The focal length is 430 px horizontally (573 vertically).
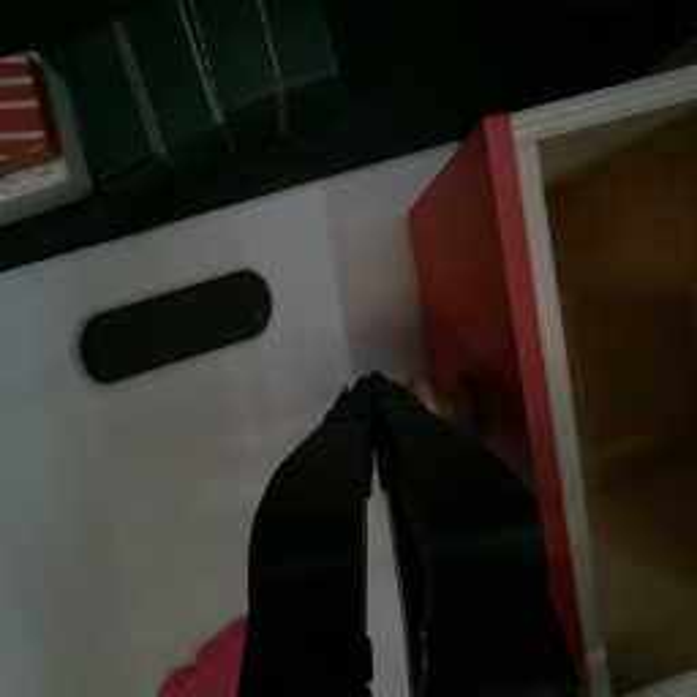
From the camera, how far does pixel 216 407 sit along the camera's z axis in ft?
0.63

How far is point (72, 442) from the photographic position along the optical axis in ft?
0.61

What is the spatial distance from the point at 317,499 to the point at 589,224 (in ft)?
0.61

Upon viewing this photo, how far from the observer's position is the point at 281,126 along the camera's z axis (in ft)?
0.62

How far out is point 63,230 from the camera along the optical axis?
18.9 centimetres

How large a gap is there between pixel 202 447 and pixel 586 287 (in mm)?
188

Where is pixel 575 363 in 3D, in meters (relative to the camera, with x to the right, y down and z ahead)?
(0.111, 0.005, 0.204)

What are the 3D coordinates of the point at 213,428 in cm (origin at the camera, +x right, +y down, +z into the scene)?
(-6.0, 2.7, 19.2)

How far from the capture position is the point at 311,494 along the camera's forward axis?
7.9cm

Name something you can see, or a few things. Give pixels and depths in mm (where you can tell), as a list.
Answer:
- white cutting board (191, 464): 191 mm
- open red drawer (494, 328)

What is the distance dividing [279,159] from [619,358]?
0.18 metres

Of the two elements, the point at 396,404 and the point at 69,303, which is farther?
the point at 69,303

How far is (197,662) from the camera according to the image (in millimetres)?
192

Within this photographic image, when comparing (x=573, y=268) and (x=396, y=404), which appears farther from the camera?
(x=573, y=268)

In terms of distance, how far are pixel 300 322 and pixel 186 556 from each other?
9.4cm

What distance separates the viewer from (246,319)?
19.4cm

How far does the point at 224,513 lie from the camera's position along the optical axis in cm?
19.2
